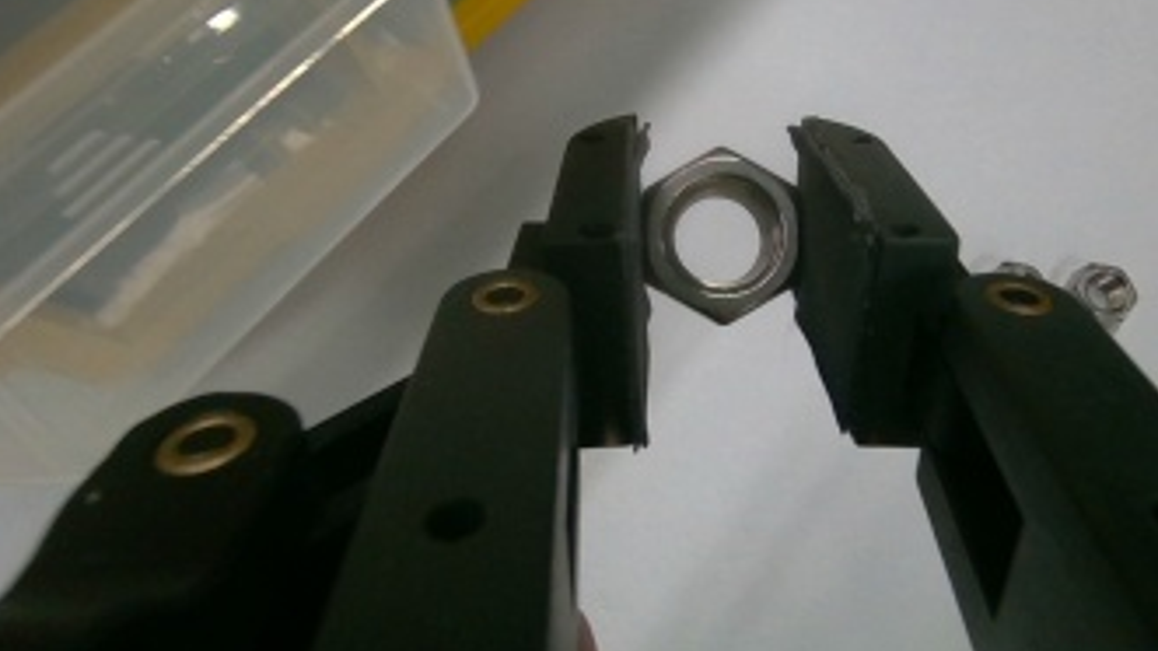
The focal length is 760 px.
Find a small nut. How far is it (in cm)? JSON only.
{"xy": [1100, 285], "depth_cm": 27.3}
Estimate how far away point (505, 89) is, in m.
0.311
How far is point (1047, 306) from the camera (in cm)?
8.0
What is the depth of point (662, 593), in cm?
24.8
